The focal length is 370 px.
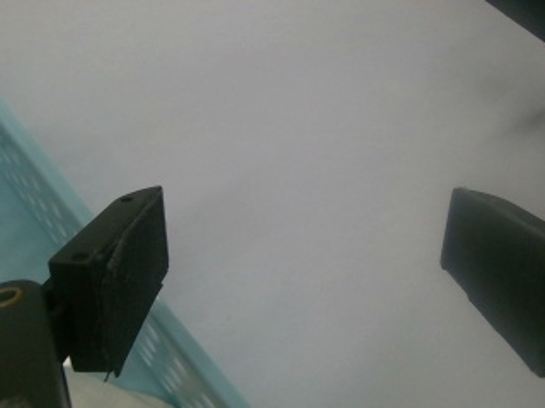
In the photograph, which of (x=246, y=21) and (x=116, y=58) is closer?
(x=116, y=58)

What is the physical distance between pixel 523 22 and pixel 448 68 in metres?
0.235

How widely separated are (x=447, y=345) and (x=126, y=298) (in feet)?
0.738

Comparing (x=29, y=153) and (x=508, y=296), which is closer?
(x=508, y=296)

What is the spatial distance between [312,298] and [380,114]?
7.31 inches

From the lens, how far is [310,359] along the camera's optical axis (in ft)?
0.684

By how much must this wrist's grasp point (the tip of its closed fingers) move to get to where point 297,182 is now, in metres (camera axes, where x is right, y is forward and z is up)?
(0.009, 0.157, 0.017)

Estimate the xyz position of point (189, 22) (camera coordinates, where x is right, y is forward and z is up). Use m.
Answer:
(-0.073, 0.325, 0.160)

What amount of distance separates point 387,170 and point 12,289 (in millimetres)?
275

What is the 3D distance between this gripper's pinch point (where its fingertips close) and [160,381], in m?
0.111

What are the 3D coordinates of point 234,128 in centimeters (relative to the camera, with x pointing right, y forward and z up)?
(-2.9, 27.8, 5.7)

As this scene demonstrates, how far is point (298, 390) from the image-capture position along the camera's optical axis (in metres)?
0.198

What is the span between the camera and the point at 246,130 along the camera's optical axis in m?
0.280

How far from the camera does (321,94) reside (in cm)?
32.3

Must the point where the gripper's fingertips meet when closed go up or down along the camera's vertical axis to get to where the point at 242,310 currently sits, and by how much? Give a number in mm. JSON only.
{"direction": "down", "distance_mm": 59}

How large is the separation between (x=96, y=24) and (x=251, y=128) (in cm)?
15.4

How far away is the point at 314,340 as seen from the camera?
21.5 centimetres

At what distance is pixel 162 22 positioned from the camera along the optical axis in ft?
1.036

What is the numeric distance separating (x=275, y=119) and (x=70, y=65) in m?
0.156

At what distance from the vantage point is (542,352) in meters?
0.074

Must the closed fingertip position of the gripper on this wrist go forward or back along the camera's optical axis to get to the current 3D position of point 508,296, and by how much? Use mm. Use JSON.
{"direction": "back", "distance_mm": 30}

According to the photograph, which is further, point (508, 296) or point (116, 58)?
point (116, 58)

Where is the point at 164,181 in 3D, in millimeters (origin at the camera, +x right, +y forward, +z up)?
(-70, 239, 15)

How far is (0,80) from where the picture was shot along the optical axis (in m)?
0.245

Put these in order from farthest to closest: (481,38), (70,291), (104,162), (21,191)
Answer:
(481,38) → (104,162) → (21,191) → (70,291)

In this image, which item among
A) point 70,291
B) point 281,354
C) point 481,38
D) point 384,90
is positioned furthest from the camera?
point 481,38

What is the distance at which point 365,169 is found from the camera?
0.294 metres
